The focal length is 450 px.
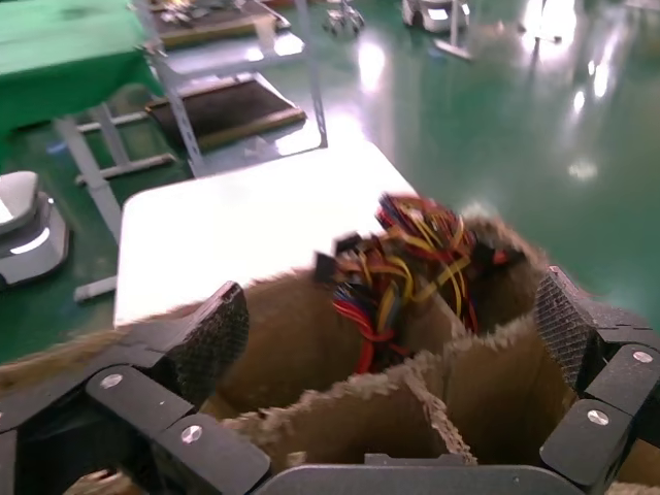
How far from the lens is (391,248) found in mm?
368

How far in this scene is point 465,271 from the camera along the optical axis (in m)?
0.38

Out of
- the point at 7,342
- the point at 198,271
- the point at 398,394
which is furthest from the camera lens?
the point at 7,342

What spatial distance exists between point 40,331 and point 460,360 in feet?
5.58

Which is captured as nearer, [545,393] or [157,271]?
[545,393]

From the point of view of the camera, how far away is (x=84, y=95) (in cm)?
129.7

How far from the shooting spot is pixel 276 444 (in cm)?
29.8

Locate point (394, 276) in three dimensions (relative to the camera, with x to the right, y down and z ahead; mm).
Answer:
(52, 24, 358)

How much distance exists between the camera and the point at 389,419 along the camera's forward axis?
1.051ft

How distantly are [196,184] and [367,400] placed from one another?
2.854 feet

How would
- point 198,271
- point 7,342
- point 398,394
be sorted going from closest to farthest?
point 398,394 → point 198,271 → point 7,342

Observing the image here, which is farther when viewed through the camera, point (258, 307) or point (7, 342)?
point (7, 342)

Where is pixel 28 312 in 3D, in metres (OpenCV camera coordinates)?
(-1.097, 0.240, 1.698)

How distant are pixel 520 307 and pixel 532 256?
0.04 m

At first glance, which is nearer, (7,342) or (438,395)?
(438,395)

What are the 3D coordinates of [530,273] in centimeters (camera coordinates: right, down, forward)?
(16.7, 2.2, 36.3)

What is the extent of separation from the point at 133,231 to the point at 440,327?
2.540ft

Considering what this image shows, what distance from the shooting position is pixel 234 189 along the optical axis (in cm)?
102.7

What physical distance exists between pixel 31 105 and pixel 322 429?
1.36 m

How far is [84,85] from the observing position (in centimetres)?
128.3

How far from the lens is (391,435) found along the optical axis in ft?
1.08

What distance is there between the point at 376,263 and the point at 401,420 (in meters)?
0.12

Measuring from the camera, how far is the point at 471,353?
0.32 meters
